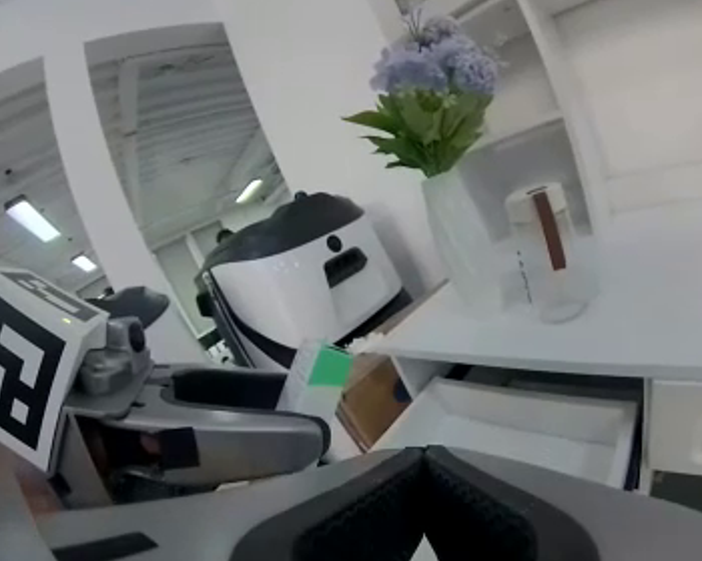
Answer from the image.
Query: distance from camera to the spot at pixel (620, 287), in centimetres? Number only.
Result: 28.3
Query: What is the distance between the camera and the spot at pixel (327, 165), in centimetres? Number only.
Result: 128.1
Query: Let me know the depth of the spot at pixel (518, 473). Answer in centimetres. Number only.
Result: 7.1
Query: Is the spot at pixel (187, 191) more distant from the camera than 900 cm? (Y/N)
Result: N
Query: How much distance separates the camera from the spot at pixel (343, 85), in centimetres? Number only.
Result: 101.3
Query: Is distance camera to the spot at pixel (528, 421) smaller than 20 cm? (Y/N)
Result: N
